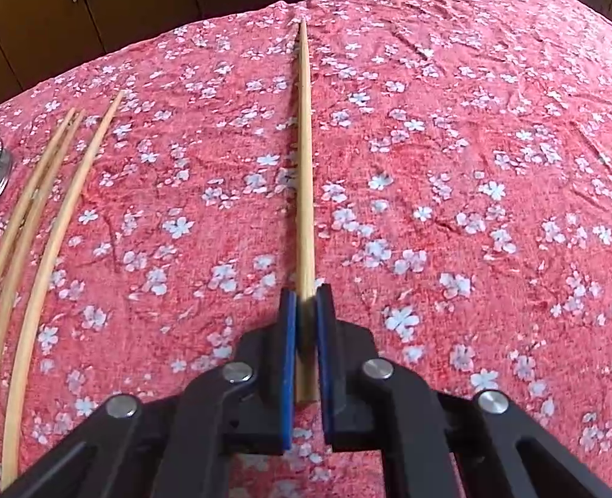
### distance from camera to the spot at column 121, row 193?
Approx. 0.163 meters

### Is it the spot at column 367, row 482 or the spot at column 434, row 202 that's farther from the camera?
The spot at column 434, row 202

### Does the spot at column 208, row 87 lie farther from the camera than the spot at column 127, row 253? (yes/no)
Yes

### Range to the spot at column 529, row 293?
Approx. 0.123 meters

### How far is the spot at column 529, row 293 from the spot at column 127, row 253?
Approx. 0.161 meters

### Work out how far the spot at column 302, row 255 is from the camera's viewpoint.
Approx. 0.136 meters

